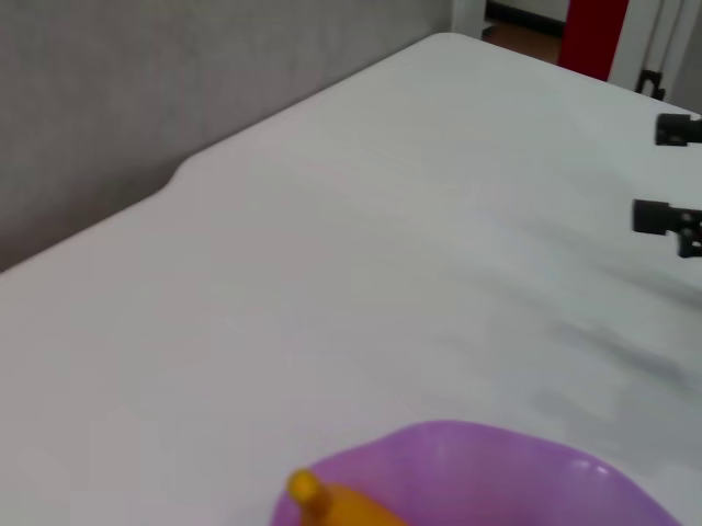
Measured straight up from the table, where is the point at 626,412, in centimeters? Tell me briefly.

Its height is 0.0 cm.

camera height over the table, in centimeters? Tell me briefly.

It's 33.1 cm up.

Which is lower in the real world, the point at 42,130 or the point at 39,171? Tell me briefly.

It's the point at 39,171.

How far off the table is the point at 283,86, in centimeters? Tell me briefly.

Its height is 2.1 cm.

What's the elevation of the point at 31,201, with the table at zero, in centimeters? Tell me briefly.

Its height is 2.1 cm.

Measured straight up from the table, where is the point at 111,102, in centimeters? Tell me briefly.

Its height is 7.2 cm.

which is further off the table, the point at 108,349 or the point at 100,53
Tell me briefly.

It's the point at 100,53.

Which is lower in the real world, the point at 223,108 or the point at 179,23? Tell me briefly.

It's the point at 223,108.

